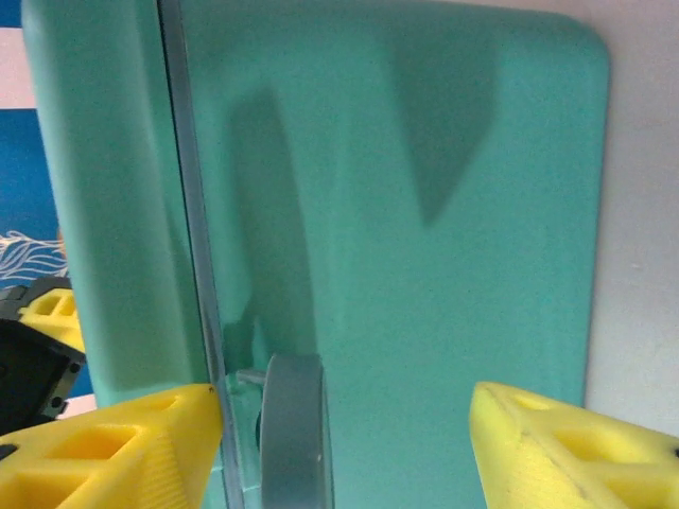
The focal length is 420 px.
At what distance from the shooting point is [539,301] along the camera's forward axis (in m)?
0.137

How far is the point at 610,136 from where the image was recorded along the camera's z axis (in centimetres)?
13.0

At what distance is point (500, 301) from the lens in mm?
132

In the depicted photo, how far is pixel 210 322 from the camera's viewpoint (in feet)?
0.320

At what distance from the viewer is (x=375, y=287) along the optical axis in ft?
0.385

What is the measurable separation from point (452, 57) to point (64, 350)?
0.236 meters

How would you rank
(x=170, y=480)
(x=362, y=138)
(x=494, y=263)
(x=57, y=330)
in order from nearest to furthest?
(x=170, y=480)
(x=362, y=138)
(x=494, y=263)
(x=57, y=330)

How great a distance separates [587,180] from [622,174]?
0.010 m

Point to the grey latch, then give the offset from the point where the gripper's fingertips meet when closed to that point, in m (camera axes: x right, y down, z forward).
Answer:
(292,424), offset (-0.009, -0.004, -0.021)

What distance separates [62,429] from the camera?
2.71 inches

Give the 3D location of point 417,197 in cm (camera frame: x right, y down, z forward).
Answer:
(2.2, -1.6, 11.6)

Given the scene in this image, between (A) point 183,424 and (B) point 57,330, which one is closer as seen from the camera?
(A) point 183,424

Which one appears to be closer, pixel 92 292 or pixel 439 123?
pixel 92 292

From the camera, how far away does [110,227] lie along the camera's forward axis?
0.281ft

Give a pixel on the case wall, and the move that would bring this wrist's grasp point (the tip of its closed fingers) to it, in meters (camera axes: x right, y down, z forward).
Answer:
(446, 212), offset (0.030, -0.046, 0.025)

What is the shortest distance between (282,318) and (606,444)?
0.240 ft

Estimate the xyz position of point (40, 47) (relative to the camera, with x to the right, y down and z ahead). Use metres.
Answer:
(-0.055, -0.039, 0.077)

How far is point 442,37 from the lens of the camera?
108 millimetres

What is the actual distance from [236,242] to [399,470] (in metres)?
0.090
